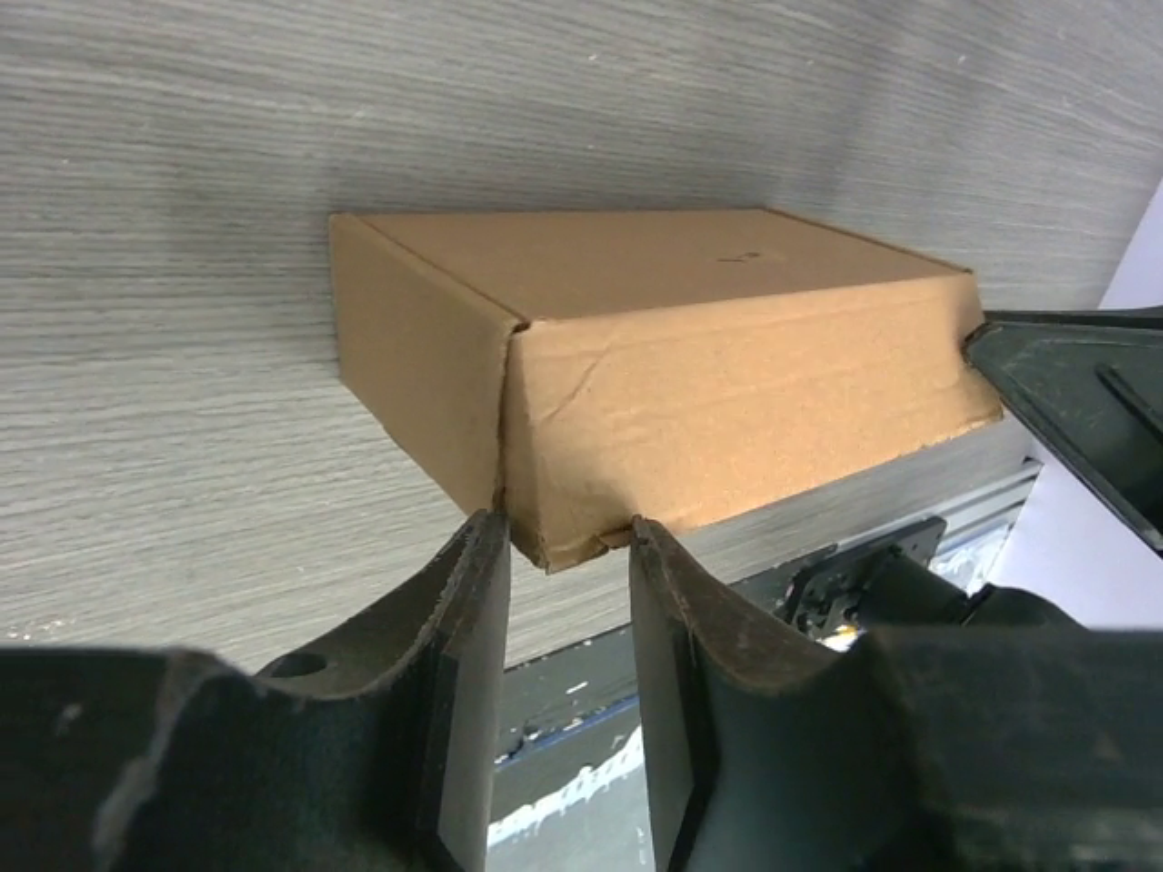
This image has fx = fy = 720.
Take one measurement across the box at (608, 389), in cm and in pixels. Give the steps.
Real size ~ 19.8 cm
Edges: (355, 393), (985, 385)
Apparent size = sqrt((985 - 355)**2 + (393 - 385)**2) = 630 px
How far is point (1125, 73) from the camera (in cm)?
44.7
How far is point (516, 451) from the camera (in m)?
0.139
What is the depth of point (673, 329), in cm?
15.2
